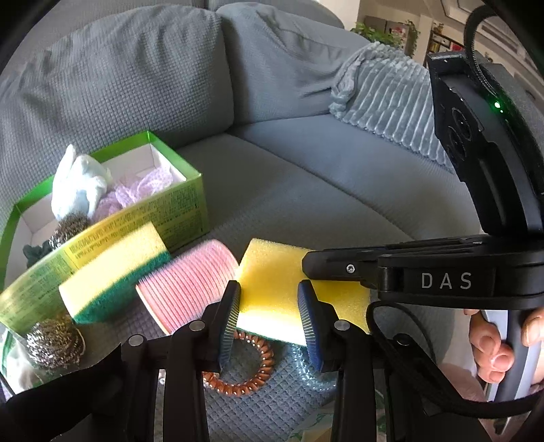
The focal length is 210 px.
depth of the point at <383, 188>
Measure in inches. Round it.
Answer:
About 12 in.
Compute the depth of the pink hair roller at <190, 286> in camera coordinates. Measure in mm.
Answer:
About 116 mm.
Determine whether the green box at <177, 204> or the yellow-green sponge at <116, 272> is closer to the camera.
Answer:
The yellow-green sponge.
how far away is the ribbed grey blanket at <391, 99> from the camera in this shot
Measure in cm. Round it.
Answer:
About 44 cm.
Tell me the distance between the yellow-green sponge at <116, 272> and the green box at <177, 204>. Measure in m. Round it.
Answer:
About 0.08 m.
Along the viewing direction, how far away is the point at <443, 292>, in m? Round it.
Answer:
About 0.05 m.
